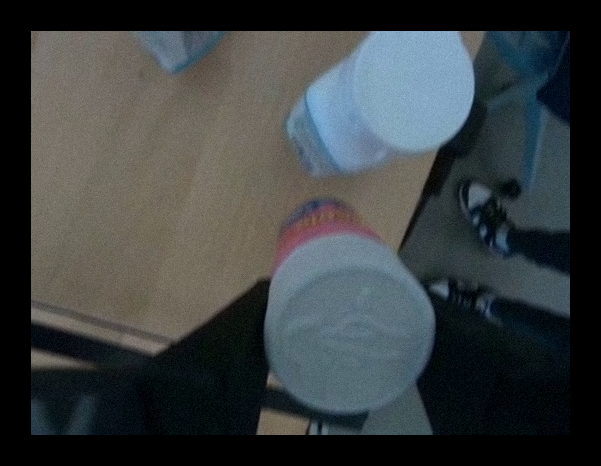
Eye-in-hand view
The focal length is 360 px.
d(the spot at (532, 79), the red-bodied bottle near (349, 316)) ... 102.2 cm
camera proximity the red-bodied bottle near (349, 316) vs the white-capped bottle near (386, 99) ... the red-bodied bottle
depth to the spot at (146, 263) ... 18.0 cm
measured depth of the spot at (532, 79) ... 85.6 cm
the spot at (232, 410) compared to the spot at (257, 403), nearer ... the spot at (232, 410)
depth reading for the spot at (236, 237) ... 18.7 cm
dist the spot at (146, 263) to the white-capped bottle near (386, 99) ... 13.6 cm
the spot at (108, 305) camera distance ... 17.9 cm
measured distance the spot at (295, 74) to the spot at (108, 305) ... 14.8 cm
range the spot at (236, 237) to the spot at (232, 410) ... 12.7 cm
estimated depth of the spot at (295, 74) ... 18.2 cm
